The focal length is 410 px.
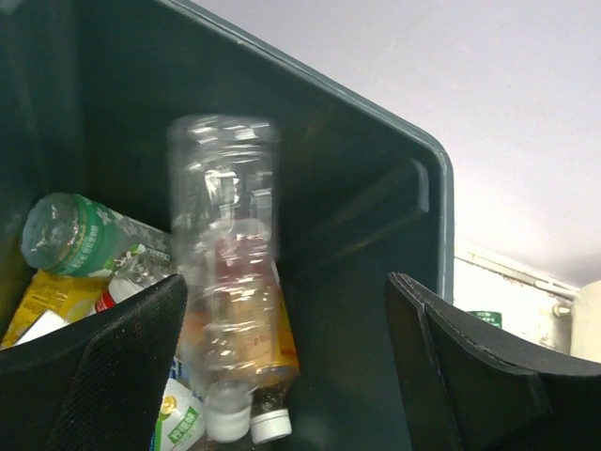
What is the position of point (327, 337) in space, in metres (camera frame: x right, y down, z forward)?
(0.020, 0.086, 0.309)

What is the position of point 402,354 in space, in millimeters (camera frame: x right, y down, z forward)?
(31, 40, 125)

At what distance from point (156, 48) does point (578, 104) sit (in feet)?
1.382

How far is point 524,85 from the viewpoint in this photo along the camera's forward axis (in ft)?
1.352

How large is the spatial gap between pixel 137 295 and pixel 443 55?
0.385m

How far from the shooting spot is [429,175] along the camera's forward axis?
266 millimetres

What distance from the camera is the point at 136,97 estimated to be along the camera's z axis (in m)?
0.273

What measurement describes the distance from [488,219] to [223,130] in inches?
21.31

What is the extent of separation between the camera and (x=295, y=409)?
0.315 m

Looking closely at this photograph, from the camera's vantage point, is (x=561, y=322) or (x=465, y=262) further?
(x=561, y=322)

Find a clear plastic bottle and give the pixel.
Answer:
(225, 264)

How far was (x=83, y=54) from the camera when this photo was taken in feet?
0.813

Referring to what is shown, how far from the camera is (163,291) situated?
126 mm

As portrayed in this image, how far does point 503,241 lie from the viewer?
72.3 centimetres

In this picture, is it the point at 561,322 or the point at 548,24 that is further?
the point at 561,322

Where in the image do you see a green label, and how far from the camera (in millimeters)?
[82, 236], 308 millimeters

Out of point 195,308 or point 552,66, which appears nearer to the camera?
point 195,308

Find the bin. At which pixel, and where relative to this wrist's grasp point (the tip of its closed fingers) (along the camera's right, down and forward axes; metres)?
[354, 216], offset (0.049, -0.027, 0.176)

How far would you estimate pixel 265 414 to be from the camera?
30.1 cm

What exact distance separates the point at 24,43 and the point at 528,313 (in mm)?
839
